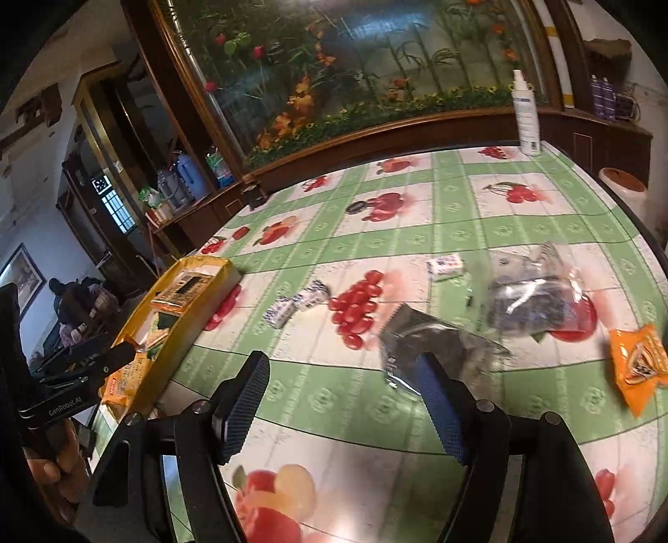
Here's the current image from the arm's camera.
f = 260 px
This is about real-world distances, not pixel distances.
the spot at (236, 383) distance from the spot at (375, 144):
1247 mm
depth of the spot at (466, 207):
297 mm
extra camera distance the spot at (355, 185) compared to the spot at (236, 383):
403 mm
